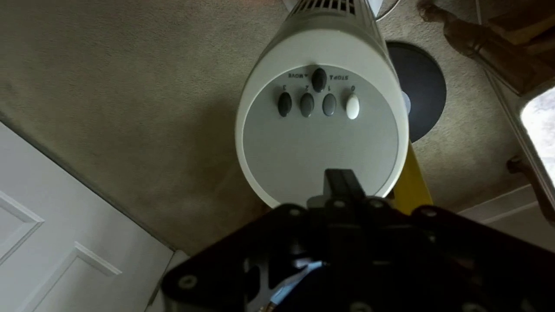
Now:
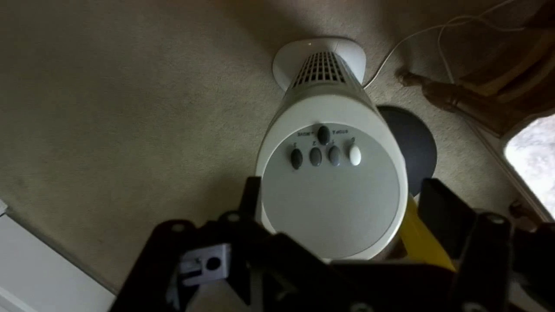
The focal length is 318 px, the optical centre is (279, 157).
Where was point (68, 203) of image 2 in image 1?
[59, 113]
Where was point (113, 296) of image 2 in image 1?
[111, 207]
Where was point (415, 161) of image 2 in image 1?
[420, 108]
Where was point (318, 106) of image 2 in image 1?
[317, 43]
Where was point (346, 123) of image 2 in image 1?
[347, 67]
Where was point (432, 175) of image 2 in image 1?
[436, 122]
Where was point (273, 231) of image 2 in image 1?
[253, 180]
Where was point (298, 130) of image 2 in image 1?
[290, 70]
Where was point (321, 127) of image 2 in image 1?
[316, 70]
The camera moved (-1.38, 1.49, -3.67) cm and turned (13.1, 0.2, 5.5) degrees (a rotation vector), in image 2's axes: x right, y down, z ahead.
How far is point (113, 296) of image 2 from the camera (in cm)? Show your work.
Same point in image 1: (111, 207)
Lens distortion: small
With the camera's turn undone = (111, 207) rotated by (-13.1, -0.2, -5.5) degrees = (107, 304)
Shift in y = 304 - 296 = 8 px, too small to triangulate
Depth by eye ≈ 136.8 cm
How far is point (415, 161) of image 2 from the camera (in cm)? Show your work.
Same point in image 1: (420, 108)
Lens distortion: small
With the camera's turn undone = (420, 108) rotated by (-13.1, -0.2, -5.5) degrees = (415, 168)
Shift in y = 168 - 161 = 7 px, too small to triangulate
Depth by eye ≈ 101.8 cm
